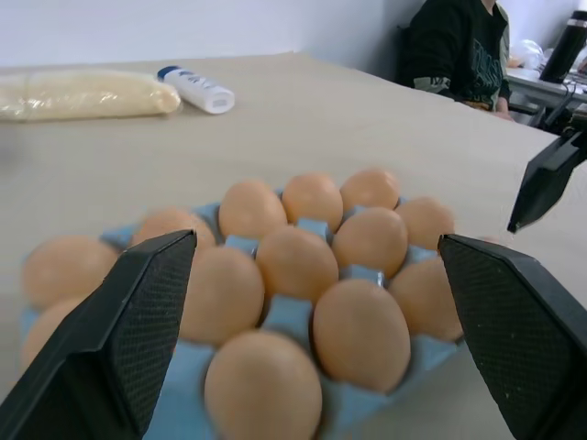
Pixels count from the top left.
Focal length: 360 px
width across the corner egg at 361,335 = 0.04 m
